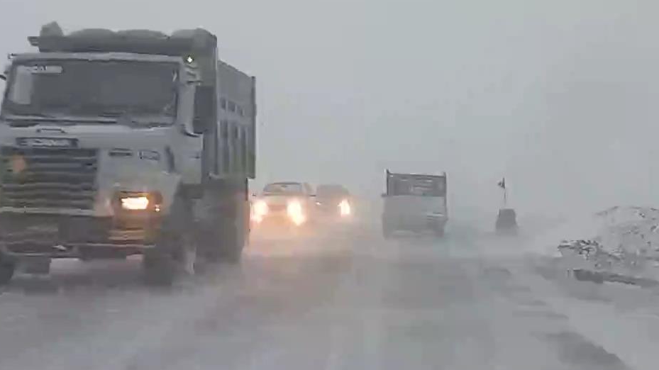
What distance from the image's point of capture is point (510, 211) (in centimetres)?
4532

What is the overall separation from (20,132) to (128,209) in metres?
1.76

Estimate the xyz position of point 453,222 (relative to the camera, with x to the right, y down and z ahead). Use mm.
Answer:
(5558, 1669, 59181)

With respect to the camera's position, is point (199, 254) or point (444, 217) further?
point (444, 217)

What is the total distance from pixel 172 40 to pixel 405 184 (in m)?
25.5

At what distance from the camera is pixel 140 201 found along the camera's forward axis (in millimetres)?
16383

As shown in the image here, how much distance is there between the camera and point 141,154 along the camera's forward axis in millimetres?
16542

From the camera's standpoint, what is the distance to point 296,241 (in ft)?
112

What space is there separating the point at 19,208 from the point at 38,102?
1673 millimetres

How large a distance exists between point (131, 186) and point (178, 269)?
2555 mm

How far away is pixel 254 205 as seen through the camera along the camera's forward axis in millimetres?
44915

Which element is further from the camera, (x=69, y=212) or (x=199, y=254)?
(x=199, y=254)

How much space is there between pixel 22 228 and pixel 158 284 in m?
2.15

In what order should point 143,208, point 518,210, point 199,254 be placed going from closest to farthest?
point 143,208 < point 199,254 < point 518,210

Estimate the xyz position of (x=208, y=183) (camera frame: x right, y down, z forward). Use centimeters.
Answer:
(-179, -2, 1941)

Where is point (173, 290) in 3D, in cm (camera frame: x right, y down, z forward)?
(-208, 140, 1751)

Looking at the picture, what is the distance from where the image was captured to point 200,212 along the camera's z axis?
19.0m

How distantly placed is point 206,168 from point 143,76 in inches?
77.3

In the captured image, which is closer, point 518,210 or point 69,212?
point 69,212

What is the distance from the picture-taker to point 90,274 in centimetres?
2008

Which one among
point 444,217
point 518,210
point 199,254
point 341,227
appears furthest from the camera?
point 518,210

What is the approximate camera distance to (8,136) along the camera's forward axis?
55.0 ft

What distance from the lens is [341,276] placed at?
20801 mm
